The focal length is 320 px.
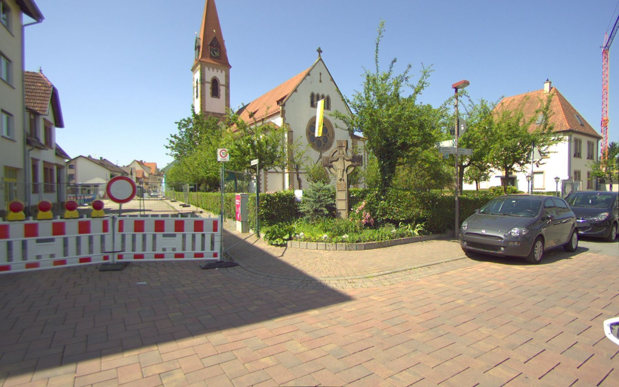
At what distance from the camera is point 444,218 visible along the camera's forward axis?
34.0ft

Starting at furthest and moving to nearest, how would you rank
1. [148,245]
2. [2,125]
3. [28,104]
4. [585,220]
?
[28,104] > [2,125] > [585,220] > [148,245]

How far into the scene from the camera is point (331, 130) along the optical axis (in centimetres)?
4578

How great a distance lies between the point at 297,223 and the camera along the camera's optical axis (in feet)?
35.7

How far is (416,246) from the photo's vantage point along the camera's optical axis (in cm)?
853

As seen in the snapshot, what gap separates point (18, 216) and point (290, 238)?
18.5 m

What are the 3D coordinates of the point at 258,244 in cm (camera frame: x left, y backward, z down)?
(149, -882, 129)

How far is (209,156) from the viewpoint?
17.9 meters

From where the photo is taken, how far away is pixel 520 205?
30.9 ft

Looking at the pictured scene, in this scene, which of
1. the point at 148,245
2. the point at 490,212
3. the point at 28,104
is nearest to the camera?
the point at 490,212

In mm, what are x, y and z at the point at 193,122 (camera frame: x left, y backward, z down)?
(15652, -42018, -9371)

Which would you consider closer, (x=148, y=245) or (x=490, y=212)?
(x=490, y=212)

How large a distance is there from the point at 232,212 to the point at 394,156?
7.08 m

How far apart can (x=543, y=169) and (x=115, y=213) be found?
42226 millimetres

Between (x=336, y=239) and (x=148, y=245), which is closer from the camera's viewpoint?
(x=336, y=239)

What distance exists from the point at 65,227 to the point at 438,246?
8627mm

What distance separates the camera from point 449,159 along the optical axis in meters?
12.8

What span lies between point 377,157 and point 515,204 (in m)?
4.13

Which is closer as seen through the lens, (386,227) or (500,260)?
(500,260)

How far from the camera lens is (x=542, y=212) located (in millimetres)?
7449

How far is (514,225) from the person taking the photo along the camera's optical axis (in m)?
6.96

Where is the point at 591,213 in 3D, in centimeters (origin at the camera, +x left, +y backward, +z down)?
(-913, -1036, 55)

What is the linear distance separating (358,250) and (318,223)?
2.02m
